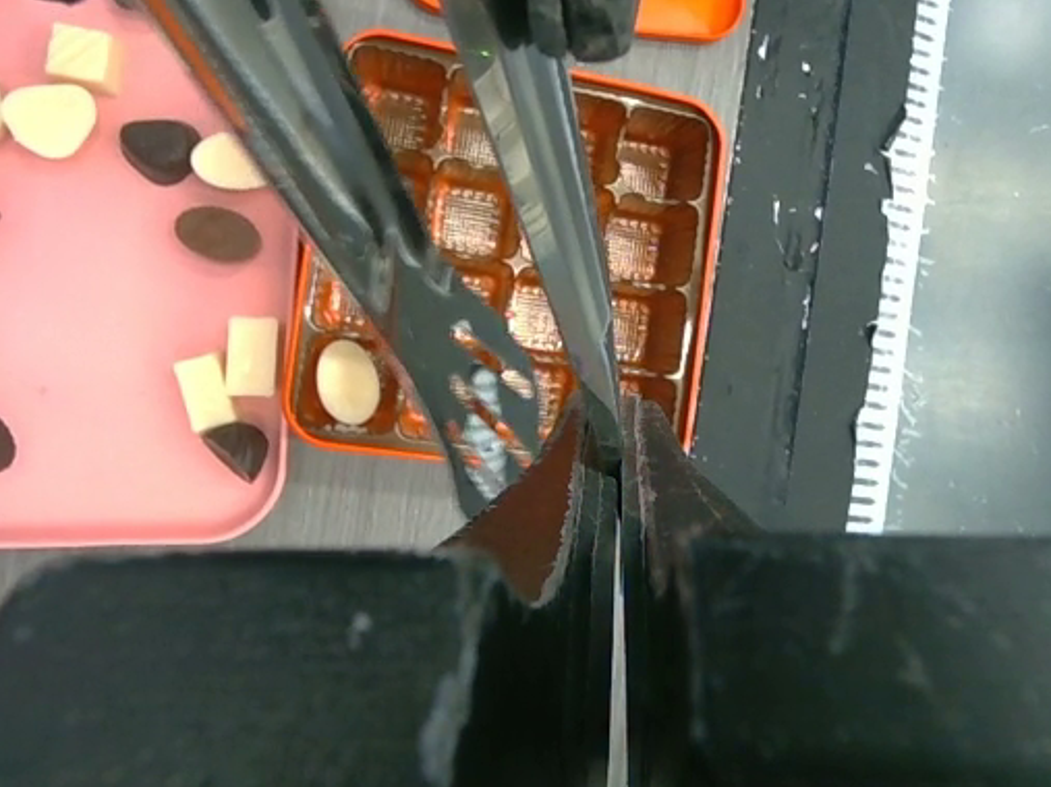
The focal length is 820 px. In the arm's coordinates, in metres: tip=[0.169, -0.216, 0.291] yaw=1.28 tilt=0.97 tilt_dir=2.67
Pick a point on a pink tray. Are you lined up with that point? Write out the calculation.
Pink tray: pixel (92, 431)
Spot straight below the gripper: (479, 381)
Error right in the image ≈ -0.173 m
Error up in the image ≈ -0.022 m
Image right, in the arm's axes = (cos(yaw), sin(yaw)) = (cos(1.28), sin(1.28)) = (0.287, 0.958)
Image up, in the arm's axes = (-sin(yaw), cos(yaw)) = (-0.958, 0.287)
Move = error right × image right + error up × image up = -0.173 × (0.287, 0.958) + (-0.022) × (-0.958, 0.287) = (-0.029, -0.172) m
New position = tip + move = (0.169, -0.216) + (-0.029, -0.172) = (0.140, -0.388) m
Distance to move = √((-0.029)² + (-0.172)²) = 0.174 m
Lined up (within 0.02 m)? 0.174 ≥ 0.02, so no
